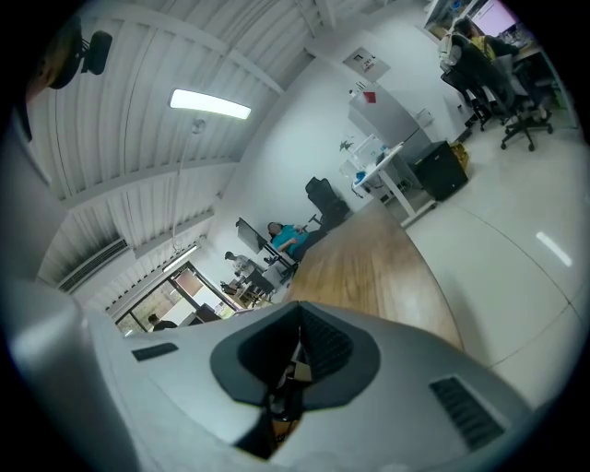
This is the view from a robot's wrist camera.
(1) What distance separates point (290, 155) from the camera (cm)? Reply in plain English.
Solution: The distance between the lens and point (290, 155) is 208.9 centimeters.
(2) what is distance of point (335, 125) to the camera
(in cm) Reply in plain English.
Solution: From where the picture was taken, point (335, 125) is about 167.8 centimeters away.
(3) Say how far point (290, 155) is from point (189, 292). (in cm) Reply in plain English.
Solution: In the real scene, point (290, 155) and point (189, 292) are separated by 450.4 centimeters, point to point.
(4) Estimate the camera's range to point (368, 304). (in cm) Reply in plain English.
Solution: Point (368, 304) is at a depth of 23.6 centimeters.
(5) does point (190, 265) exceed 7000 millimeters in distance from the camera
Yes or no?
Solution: No.
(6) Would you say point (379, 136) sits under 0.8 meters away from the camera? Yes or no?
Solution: No.
